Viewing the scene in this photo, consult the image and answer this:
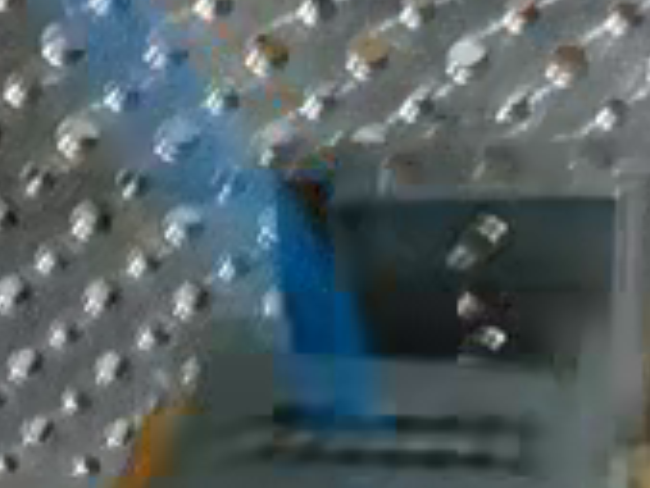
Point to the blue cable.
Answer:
[155, 90]

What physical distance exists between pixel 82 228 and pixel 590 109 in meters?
0.112

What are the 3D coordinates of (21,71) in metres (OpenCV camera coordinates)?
(-0.061, -0.035, 0.242)

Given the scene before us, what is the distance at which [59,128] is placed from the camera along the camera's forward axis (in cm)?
24.8

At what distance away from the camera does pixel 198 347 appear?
0.273m

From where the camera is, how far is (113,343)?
274 mm

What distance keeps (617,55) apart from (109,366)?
0.136 m

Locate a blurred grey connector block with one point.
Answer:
(471, 320)

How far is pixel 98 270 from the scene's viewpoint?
0.265 metres

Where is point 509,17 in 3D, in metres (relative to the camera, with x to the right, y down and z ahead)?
(0.036, -0.044, 0.227)

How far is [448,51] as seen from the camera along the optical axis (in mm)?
232

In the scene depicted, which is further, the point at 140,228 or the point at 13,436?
the point at 13,436

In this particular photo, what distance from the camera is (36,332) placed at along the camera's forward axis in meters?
0.274

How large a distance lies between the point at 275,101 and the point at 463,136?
3.9 centimetres

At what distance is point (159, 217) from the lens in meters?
0.256

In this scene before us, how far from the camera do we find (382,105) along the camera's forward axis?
9.39 inches

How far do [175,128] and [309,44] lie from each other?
0.034 metres

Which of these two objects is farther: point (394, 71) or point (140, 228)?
point (140, 228)

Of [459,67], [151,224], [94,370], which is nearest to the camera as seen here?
[459,67]
